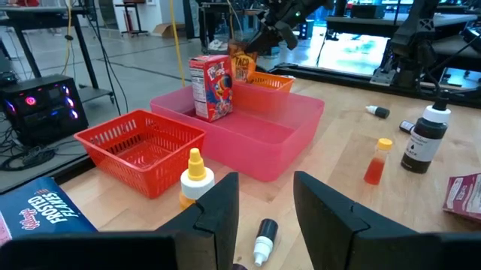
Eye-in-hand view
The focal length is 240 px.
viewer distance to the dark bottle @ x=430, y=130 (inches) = 12.6
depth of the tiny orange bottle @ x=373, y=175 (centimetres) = 32.7
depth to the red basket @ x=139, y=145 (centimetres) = 40.8
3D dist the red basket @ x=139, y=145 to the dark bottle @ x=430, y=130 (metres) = 0.433
